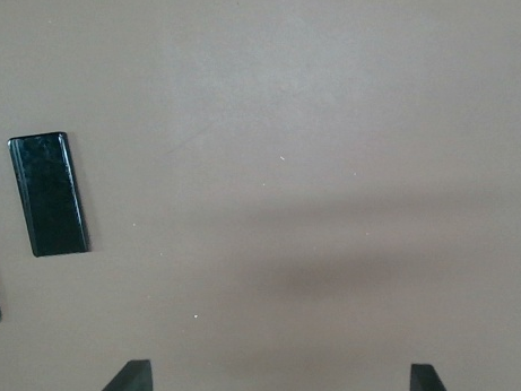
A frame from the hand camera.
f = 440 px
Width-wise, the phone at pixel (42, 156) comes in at 3.0 inches.
